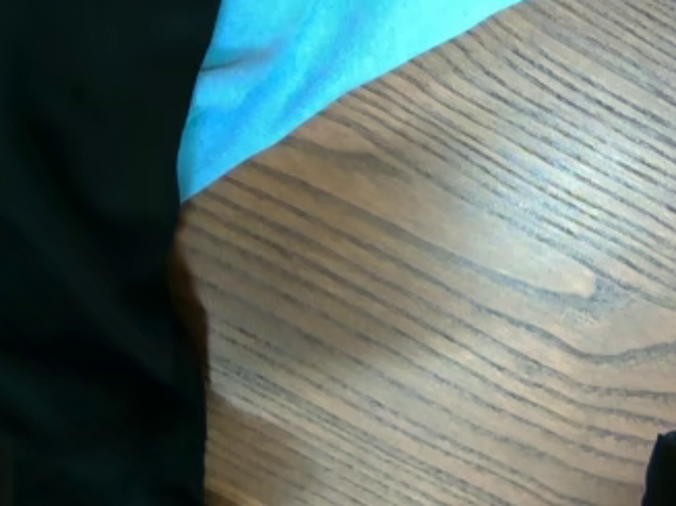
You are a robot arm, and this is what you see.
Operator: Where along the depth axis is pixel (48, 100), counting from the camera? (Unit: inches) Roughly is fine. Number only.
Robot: 7
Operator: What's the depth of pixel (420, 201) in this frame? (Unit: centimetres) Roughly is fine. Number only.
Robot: 21
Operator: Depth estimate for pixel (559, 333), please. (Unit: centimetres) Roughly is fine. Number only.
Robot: 22
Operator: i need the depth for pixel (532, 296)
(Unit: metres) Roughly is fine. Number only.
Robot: 0.22
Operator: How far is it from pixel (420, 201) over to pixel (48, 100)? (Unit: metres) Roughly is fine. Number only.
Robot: 0.11
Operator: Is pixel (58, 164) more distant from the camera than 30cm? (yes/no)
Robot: no
